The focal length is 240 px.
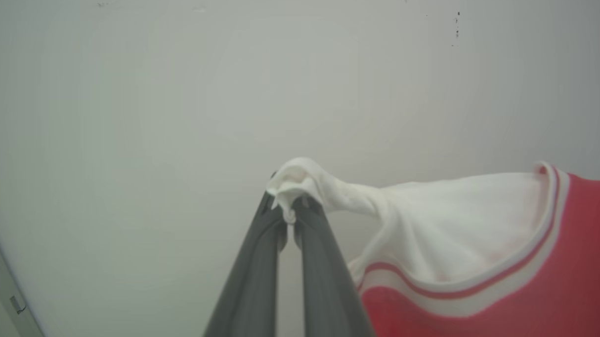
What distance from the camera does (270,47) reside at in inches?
13.69

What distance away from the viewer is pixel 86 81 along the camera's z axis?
1.064 feet

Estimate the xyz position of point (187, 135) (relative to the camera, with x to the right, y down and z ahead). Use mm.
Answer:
(-165, -48, 353)

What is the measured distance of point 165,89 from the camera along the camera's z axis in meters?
0.339

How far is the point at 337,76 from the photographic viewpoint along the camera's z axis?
369mm

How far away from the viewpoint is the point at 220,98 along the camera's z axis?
1.147ft

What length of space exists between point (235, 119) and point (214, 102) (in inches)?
1.48

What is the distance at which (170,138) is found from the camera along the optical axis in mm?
352

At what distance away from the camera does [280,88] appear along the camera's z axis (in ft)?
1.182

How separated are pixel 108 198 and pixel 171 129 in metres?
0.153

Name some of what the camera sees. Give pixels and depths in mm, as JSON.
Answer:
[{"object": "pale wall", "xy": [183, 88], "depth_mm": 342}]

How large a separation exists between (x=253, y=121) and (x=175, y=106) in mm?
112

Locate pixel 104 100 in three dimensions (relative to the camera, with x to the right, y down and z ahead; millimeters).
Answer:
(-274, -95, 330)

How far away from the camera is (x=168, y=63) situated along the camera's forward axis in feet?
1.093

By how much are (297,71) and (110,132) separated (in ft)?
0.932
